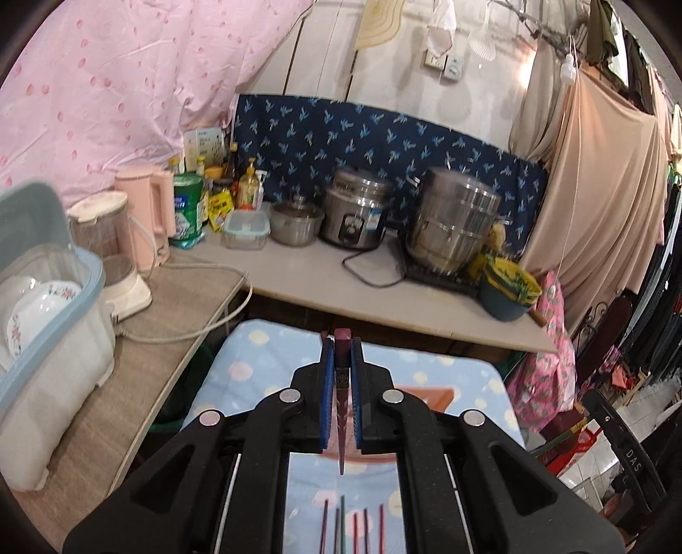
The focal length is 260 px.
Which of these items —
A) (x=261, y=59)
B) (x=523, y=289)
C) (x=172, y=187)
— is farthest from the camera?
(x=261, y=59)

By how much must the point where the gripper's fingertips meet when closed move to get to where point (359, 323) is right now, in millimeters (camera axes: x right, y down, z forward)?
(51, 99, 609)

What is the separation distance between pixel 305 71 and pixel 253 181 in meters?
0.59

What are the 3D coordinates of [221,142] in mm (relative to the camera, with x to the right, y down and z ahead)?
(-538, -597, 975)

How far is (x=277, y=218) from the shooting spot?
2.717 ft

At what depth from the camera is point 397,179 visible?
1.05 m

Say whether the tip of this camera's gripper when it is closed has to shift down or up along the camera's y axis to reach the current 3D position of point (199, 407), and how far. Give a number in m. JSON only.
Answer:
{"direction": "down", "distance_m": 0.197}

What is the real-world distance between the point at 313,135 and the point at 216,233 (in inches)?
22.41

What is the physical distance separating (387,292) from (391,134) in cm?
65.6

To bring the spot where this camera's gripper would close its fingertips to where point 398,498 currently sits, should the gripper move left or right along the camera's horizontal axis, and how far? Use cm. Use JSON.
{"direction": "right", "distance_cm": 9.2}

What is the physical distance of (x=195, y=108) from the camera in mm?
706

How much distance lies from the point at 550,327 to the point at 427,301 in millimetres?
609

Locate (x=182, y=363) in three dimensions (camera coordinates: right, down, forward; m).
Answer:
(-0.275, 0.150, 0.372)

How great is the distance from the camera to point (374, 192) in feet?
2.73

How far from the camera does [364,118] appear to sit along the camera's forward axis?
924mm

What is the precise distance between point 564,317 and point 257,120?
181.7 centimetres

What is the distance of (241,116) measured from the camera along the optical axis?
960mm

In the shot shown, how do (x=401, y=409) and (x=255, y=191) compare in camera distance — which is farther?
(x=255, y=191)

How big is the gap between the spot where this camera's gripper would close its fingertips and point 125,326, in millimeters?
500

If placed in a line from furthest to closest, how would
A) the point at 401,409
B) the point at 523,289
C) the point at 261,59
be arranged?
the point at 261,59 → the point at 523,289 → the point at 401,409

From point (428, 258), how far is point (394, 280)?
0.456 feet

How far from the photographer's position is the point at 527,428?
816mm

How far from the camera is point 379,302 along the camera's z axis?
714mm

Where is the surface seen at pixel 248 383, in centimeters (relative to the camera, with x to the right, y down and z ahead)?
(-17.9, 20.4, 44.7)

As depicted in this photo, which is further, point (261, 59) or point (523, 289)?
point (261, 59)

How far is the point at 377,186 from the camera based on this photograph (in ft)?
2.72
